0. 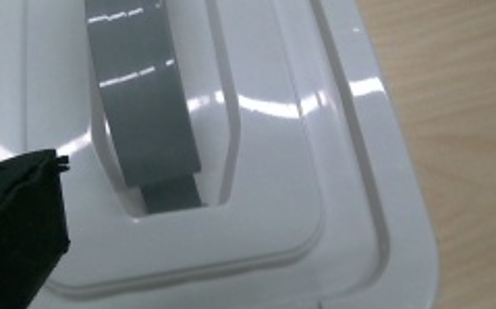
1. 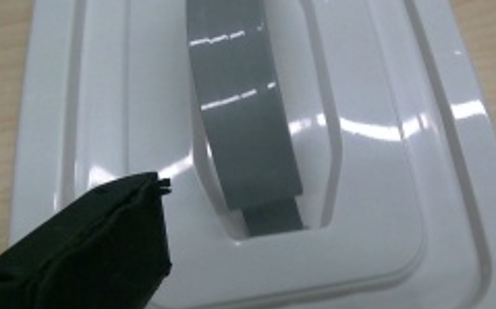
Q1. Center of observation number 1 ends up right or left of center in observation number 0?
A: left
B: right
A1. A

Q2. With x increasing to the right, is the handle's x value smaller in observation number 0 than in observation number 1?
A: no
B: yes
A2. B

